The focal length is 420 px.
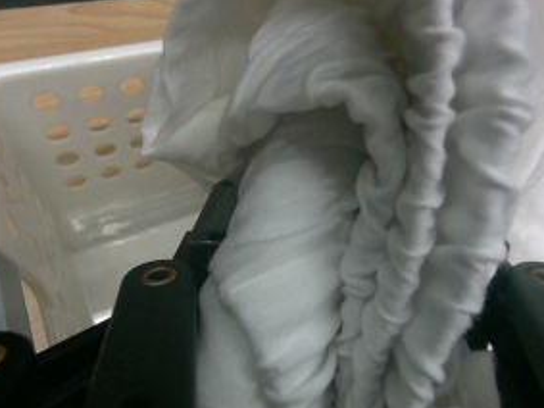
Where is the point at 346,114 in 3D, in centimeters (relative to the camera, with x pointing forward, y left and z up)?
(7.6, -1.4, 1.6)

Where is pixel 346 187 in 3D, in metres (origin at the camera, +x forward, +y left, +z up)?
(0.076, -0.014, 0.003)

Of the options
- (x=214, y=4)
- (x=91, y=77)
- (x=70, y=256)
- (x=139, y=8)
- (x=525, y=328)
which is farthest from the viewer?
(x=139, y=8)

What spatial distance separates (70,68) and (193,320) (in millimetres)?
118

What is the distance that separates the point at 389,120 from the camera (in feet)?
0.213

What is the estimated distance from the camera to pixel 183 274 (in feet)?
0.245

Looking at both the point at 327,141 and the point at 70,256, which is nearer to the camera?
the point at 327,141

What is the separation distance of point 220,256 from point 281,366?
0.021m

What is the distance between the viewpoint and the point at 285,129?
80 mm

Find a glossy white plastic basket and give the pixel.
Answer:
[27,185]

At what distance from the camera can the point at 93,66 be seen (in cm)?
14.8

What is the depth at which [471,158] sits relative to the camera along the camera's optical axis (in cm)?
5.8

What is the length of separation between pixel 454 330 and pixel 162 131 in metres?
0.077

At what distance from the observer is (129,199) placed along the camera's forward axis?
0.208 metres

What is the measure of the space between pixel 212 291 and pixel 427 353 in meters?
0.037

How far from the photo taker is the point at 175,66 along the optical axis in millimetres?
95

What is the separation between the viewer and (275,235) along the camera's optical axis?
0.242 ft

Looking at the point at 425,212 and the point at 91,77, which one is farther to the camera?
the point at 91,77
